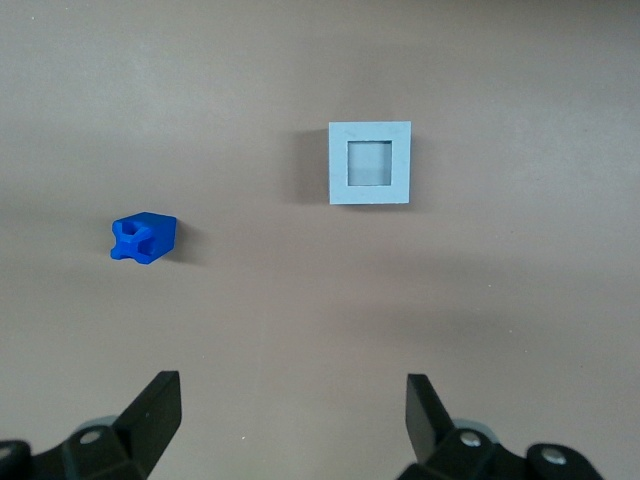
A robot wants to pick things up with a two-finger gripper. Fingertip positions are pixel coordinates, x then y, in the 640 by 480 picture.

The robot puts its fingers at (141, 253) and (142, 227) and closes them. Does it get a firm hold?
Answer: No

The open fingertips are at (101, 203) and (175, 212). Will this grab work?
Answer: No

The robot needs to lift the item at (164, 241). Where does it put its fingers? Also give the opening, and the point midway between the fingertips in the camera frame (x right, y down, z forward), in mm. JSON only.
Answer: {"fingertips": [[141, 272], [143, 207]], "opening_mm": 80, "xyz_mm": [-217, 0, 457]}

